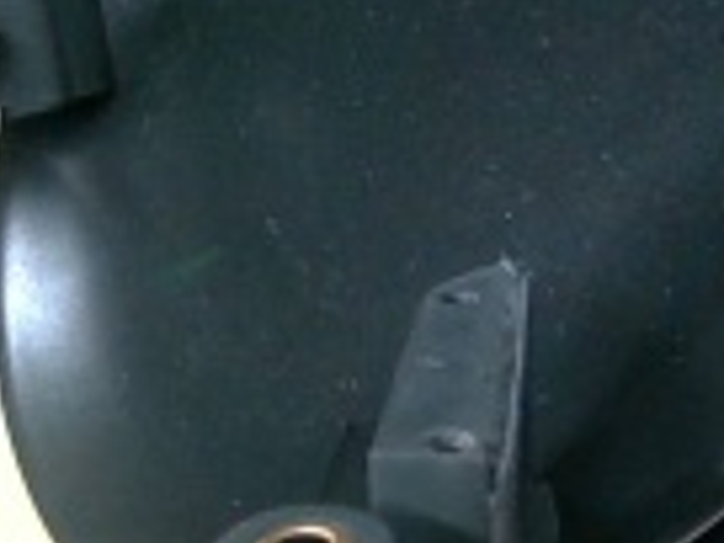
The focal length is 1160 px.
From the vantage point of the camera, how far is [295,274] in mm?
182

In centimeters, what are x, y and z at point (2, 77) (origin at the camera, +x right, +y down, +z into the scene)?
(-5.9, -3.3, 21.0)

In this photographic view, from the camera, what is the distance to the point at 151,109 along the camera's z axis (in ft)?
0.720

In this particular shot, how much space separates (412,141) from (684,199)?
60mm

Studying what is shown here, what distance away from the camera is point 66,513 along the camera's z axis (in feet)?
0.639

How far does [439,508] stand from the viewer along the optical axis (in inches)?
2.91

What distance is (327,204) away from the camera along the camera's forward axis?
0.182 meters

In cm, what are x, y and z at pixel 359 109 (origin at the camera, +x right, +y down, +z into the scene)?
(0.0, -2.5, 18.4)

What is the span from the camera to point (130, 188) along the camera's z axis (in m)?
0.215

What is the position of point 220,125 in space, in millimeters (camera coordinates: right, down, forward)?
(-23, -25, 206)

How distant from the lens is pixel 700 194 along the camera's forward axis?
119 millimetres

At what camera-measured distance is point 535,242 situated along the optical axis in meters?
0.148

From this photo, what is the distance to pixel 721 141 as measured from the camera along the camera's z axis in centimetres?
11.8

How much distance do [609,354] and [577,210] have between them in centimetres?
2.7

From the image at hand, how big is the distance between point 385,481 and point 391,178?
0.342ft
